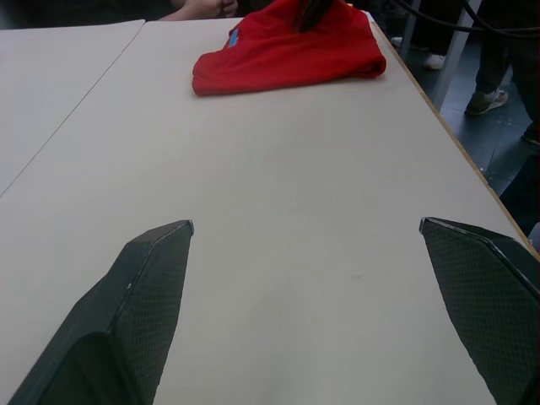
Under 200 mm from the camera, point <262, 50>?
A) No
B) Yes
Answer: A
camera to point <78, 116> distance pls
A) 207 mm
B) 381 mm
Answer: B
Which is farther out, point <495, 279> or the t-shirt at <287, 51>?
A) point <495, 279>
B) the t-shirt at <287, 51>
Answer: B
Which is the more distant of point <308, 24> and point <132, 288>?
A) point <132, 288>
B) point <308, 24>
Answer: B
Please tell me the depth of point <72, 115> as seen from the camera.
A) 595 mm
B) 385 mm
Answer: B
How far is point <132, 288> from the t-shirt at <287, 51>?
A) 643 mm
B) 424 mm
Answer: B
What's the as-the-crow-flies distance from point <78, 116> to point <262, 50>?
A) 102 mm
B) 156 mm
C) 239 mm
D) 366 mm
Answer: C
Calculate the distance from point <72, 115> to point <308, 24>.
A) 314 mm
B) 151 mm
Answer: A
